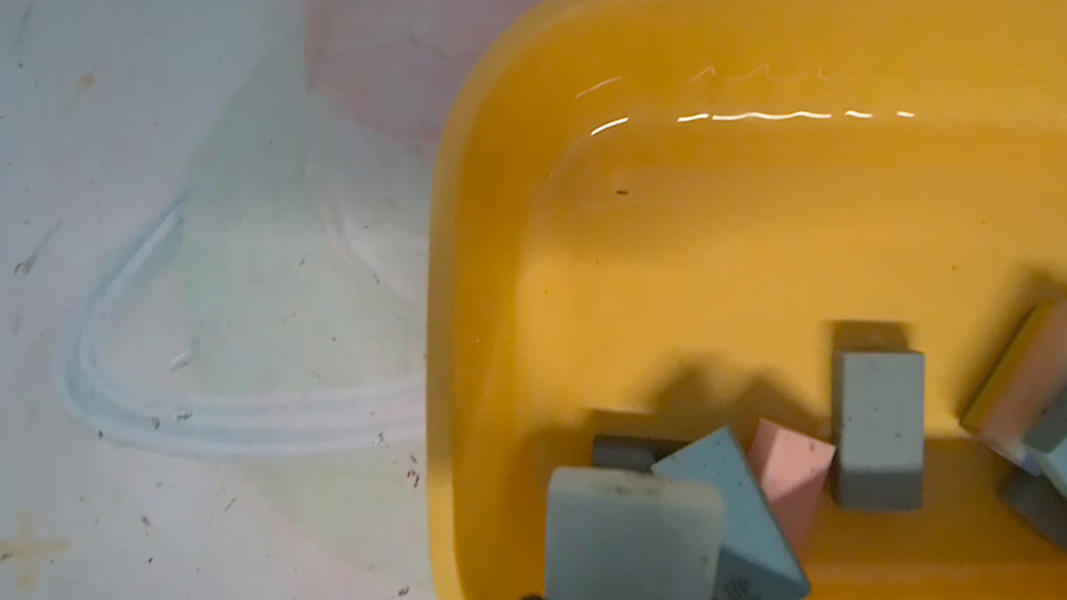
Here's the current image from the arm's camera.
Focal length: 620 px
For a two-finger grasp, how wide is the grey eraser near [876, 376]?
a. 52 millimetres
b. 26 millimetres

b

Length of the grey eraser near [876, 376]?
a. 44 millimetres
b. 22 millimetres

a

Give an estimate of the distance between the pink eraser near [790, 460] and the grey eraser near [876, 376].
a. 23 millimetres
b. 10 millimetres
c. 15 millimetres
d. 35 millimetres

d

